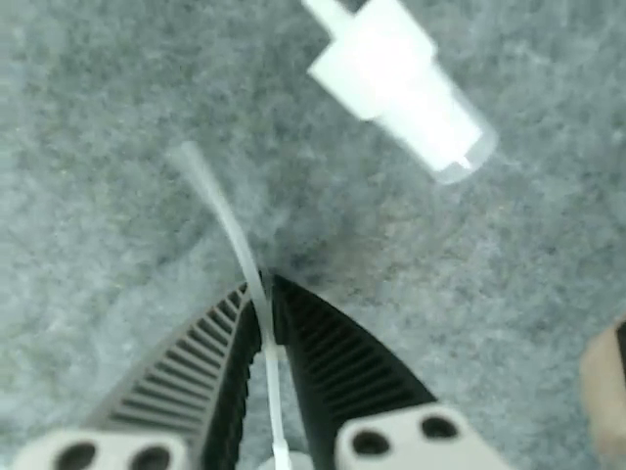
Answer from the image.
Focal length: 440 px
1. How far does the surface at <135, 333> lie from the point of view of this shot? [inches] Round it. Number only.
5
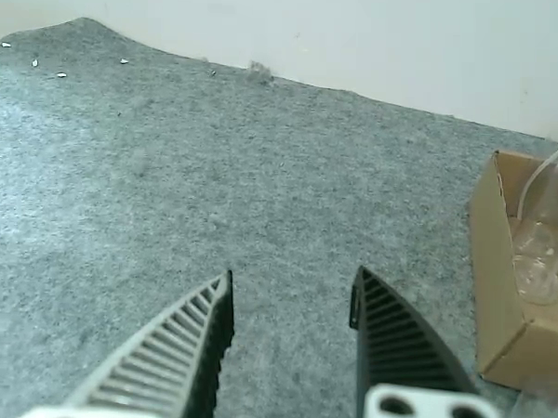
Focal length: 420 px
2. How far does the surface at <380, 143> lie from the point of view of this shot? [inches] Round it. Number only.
16
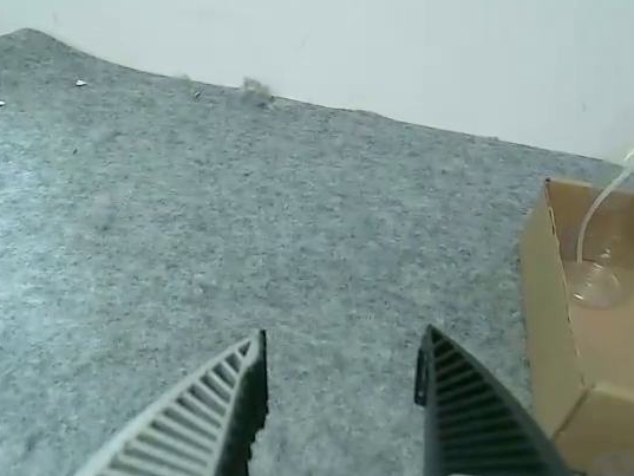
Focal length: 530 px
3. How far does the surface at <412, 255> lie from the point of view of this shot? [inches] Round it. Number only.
13
